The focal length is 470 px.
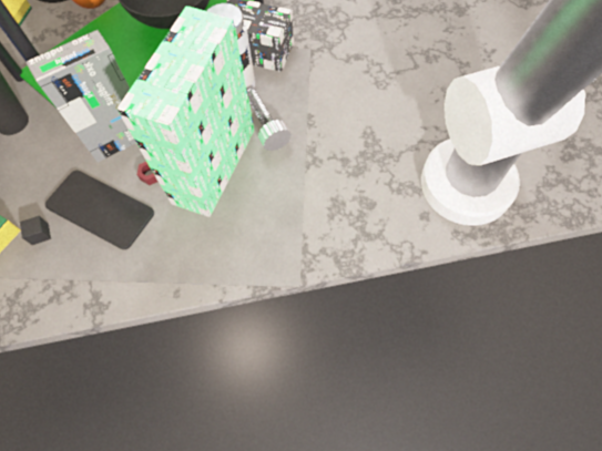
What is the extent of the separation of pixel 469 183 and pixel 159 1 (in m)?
0.654

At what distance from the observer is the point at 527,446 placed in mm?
1135

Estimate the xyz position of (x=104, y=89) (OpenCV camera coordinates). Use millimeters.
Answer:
(-269, -187, 653)

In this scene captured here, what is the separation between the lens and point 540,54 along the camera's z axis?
42.8 cm

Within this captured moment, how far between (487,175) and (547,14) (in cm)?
23.9

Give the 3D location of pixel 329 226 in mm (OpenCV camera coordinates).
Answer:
(43, 2, 694)

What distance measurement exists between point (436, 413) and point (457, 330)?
0.743 feet

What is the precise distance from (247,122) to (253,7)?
8.41 inches

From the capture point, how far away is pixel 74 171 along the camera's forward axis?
2.411ft

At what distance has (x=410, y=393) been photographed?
1195 mm

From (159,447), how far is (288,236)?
0.784 meters

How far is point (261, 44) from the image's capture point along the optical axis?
2.565 feet

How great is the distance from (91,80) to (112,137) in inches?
4.50

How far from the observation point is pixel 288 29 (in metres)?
0.799

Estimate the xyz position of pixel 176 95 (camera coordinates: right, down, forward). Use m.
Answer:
(-0.137, -0.143, 0.524)

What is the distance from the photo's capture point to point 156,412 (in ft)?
3.908

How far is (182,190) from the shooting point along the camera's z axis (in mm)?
651

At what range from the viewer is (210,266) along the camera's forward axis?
670mm
